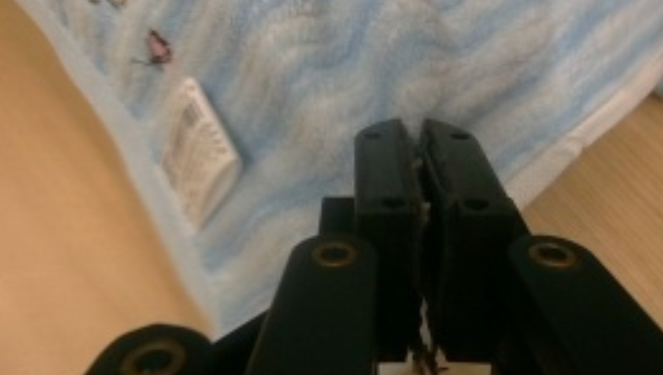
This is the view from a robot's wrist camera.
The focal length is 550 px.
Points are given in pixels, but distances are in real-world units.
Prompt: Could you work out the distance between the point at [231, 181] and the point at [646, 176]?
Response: Straight-line distance, the point at [231, 181] to the point at [646, 176]: 156 mm.

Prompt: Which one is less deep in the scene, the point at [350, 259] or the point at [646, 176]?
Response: Of the point at [350, 259] and the point at [646, 176], the shallower in depth is the point at [350, 259].

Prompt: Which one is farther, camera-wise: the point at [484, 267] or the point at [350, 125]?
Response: Between the point at [350, 125] and the point at [484, 267], the one that lies farther from the camera is the point at [350, 125].

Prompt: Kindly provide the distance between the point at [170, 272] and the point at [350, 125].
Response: The point at [350, 125] lies at a distance from the point at [170, 272] of about 78 mm.

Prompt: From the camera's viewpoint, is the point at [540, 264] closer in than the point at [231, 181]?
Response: Yes.

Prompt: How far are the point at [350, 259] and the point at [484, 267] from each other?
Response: The 3D distance between the point at [350, 259] and the point at [484, 267] comes to 20 mm.

